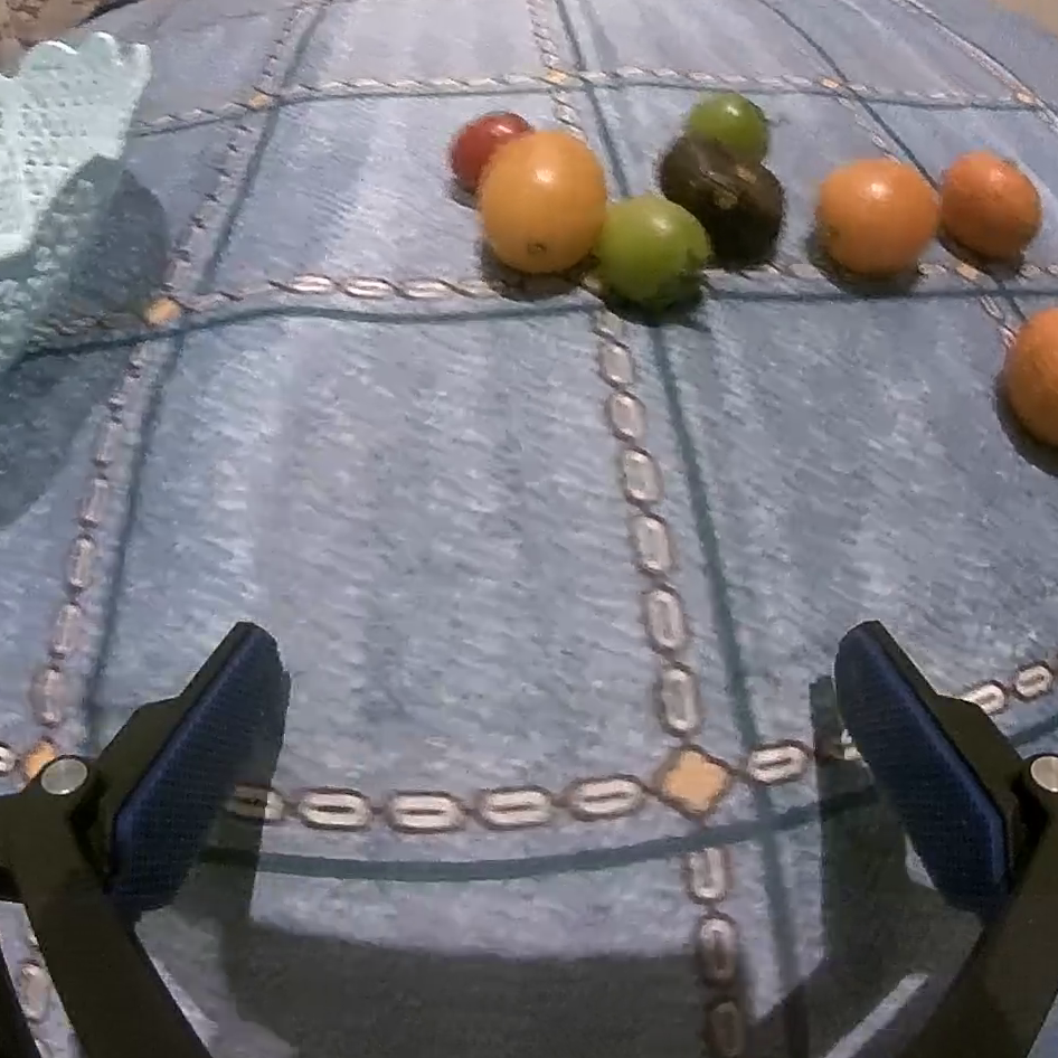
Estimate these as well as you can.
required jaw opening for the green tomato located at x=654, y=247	0.027 meters.
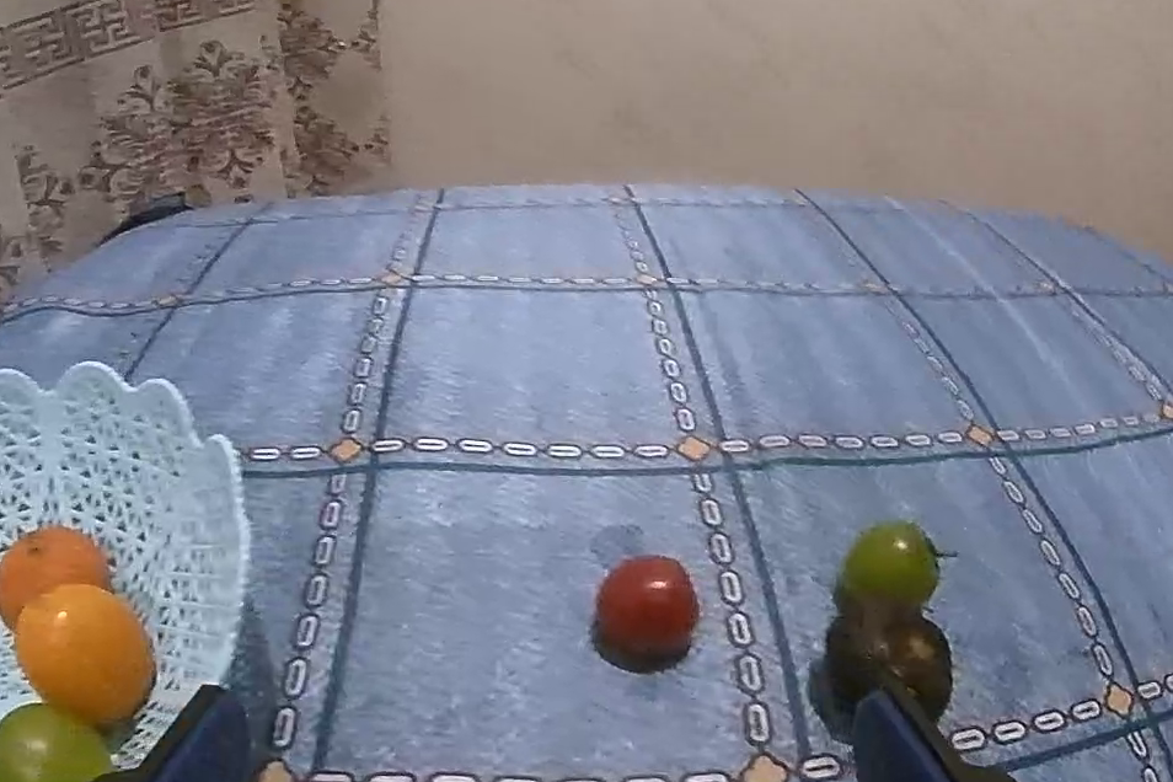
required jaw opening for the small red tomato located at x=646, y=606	0.027 meters.
